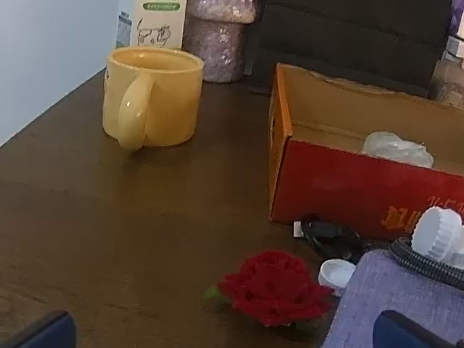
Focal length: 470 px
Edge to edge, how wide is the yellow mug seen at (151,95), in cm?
approx. 9.3 cm
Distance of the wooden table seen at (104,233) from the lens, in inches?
approx. 12.5 in
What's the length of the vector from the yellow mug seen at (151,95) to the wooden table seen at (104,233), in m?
approx. 0.152 m
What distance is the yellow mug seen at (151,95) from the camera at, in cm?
approx. 41.3 cm
